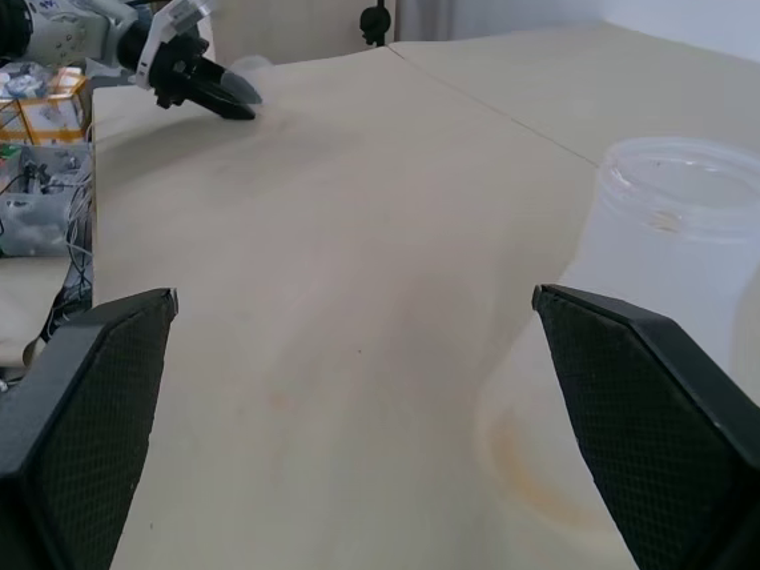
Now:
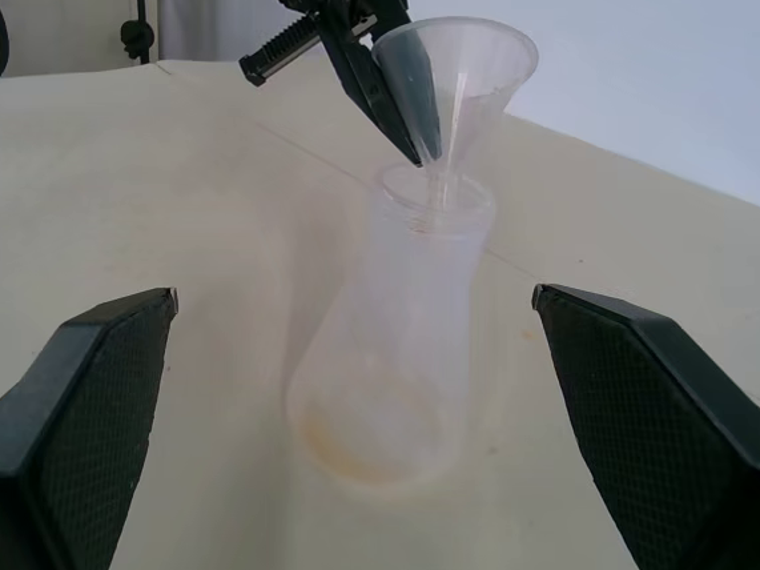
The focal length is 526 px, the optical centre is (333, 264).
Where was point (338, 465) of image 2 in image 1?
[529, 496]
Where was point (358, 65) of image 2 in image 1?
moved
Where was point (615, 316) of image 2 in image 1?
on the gripper
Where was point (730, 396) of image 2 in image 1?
on the gripper
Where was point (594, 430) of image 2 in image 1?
on the gripper
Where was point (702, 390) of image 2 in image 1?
on the gripper
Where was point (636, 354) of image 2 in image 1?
on the gripper
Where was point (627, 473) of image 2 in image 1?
on the gripper
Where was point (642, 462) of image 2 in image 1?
on the gripper
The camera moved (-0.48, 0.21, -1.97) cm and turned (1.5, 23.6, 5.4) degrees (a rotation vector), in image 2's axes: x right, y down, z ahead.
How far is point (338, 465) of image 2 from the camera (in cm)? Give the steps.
Match in image 1: (529, 496)
Lens distortion: small
Without the rotation = (529, 496) rotated by (-1.5, -23.6, -5.4) degrees = (325, 487)
Parallax in y = 487 - 465 = 22 px
Pixels from centre = 487 - 264 = 223 px
Depth = (focal length × move down - pixels from centre × move ahead) / parallax = (526 × 0.21 - 223 × (-1.97)) / 22 = (110.46 - (-439.31)) / 22 = 549.77 / 22 = 25.0 cm
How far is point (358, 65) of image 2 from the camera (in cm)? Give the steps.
Match in image 1: it moved, so can't triangulate
Depth by eye ≈ 23.6 cm
